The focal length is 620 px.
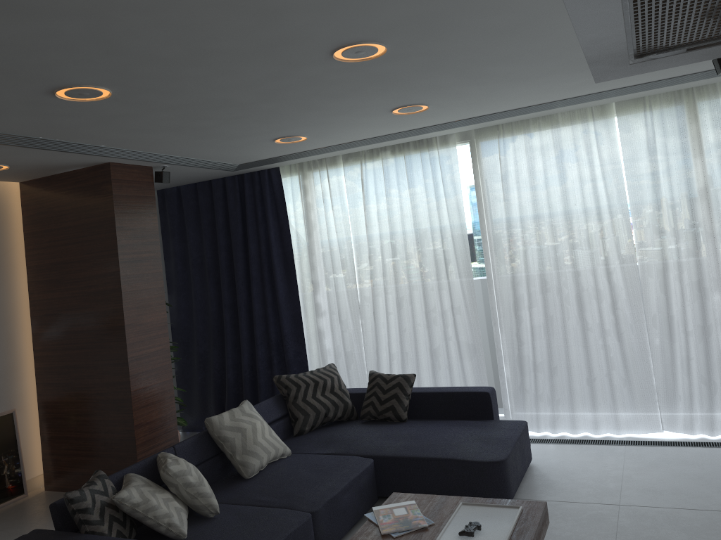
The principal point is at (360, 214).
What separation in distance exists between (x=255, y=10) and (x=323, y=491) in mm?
2668

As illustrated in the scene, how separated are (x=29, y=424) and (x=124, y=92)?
353 cm

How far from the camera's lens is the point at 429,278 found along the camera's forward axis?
18.1 feet

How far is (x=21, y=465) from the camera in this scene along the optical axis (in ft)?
16.4

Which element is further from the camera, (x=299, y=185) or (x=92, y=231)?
(x=299, y=185)

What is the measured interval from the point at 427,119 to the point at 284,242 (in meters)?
2.13

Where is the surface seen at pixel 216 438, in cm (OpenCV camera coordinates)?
(-91, 142, 394)

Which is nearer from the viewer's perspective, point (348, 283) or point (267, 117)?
point (267, 117)

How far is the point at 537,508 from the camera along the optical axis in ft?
9.62

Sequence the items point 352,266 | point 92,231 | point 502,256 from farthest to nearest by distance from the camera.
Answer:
1. point 352,266
2. point 502,256
3. point 92,231

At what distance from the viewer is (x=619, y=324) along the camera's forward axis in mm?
4761

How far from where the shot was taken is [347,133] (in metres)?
4.76

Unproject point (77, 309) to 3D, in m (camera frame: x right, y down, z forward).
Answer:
(-2.25, 0.75, 4.94)

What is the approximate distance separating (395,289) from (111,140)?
273 cm

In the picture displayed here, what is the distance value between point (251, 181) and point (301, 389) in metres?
2.28

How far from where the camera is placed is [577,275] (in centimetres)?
488

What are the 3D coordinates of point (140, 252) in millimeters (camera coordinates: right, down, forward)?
(-1757, 305, 4966)

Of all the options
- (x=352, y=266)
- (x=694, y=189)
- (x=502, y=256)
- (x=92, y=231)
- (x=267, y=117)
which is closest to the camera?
(x=267, y=117)

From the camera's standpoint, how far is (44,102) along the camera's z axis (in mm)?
3079

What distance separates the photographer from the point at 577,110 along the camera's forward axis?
4952mm

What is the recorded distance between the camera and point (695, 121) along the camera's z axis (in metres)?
4.58

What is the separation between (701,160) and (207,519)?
4075 mm
